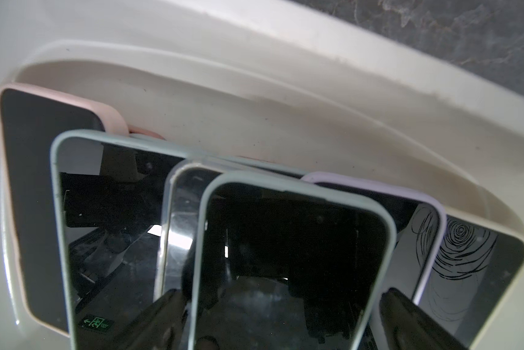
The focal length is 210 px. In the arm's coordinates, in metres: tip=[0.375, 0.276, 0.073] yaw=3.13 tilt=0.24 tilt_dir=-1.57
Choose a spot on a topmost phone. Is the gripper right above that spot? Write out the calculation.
Topmost phone: pixel (290, 269)
Spot straight below the gripper: (284, 298)
Offset right in the image ≈ 0.002 m
Offset up in the image ≈ 0.015 m
Image right, in the arm's axes = (cos(yaw), sin(yaw)) = (cos(3.13), sin(3.13)) = (-1.000, 0.012)
Image up, in the arm's axes = (-sin(yaw), cos(yaw)) = (-0.012, -1.000)
Move = offset right * image right + offset up * image up = 0.002 * (-1.000, 0.012) + 0.015 * (-0.012, -1.000) = (-0.002, -0.015) m
New position = tip + move = (0.375, 0.276) + (-0.002, -0.015) = (0.373, 0.261) m
Length of the move = sqrt((-0.002)^2 + (-0.015)^2) = 0.015 m
Lined up (within 0.02 m)? 0.015 < 0.02, so yes
